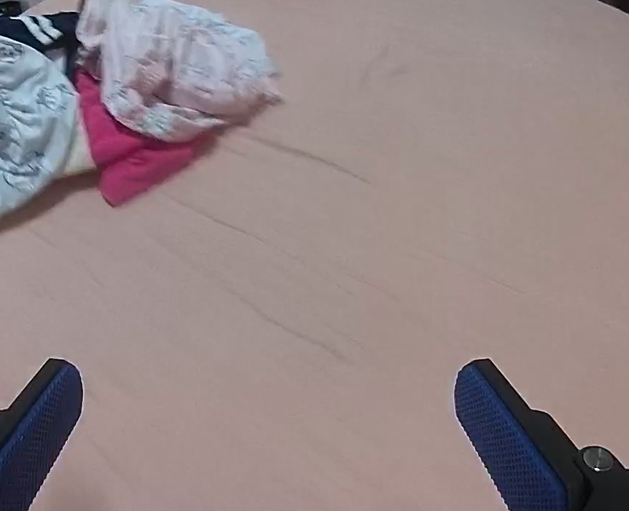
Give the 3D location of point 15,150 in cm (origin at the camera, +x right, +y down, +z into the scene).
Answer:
(-27.3, -9.4, 33.9)

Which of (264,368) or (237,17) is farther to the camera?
(237,17)

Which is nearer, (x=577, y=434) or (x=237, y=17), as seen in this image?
(x=577, y=434)

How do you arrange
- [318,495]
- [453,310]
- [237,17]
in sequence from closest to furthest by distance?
[318,495] < [453,310] < [237,17]

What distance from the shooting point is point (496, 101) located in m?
0.515

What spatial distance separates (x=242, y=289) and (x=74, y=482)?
18.9 centimetres

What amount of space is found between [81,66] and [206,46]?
0.143 meters

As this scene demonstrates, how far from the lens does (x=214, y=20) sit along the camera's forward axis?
58.5 centimetres

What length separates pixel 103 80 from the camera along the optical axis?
0.381 m

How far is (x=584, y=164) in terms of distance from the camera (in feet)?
1.497

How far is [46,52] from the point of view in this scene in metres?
0.380

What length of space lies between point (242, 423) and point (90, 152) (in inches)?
10.65

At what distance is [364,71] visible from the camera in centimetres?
53.2

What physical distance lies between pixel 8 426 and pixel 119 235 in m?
0.308

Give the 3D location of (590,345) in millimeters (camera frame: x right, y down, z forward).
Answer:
(231, 78, 319)

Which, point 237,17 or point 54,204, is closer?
point 54,204

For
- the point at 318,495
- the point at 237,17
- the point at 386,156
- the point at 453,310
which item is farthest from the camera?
the point at 237,17

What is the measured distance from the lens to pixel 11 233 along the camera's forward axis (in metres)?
0.350

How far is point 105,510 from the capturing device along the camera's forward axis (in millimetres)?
229

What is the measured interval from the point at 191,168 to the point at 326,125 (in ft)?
0.496

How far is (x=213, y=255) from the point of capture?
0.353m

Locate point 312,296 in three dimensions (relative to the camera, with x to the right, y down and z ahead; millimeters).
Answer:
(-1, 31, 337)

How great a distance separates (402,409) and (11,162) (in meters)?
0.392
